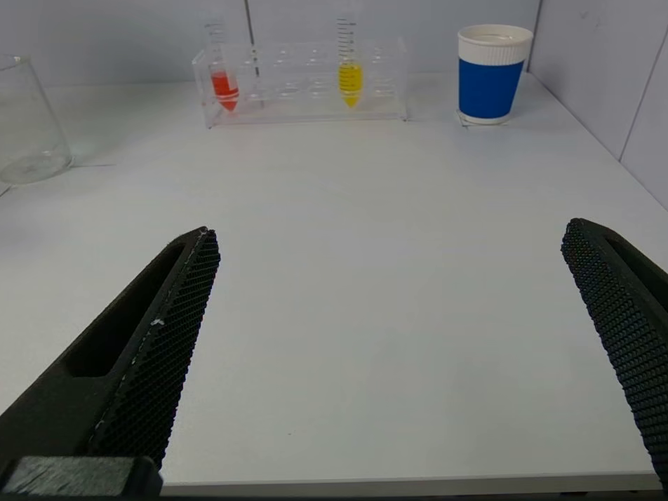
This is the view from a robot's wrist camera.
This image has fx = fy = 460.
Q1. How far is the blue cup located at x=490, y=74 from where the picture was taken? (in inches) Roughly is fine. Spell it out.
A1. eighteen inches

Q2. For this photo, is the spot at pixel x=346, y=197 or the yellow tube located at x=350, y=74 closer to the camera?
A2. the spot at pixel x=346, y=197

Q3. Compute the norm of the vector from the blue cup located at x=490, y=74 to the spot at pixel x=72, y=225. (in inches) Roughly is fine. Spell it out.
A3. sixteen inches

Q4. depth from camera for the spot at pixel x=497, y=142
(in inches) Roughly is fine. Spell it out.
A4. nineteen inches

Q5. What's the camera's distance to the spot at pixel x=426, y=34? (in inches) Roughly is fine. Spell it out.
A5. twenty-five inches

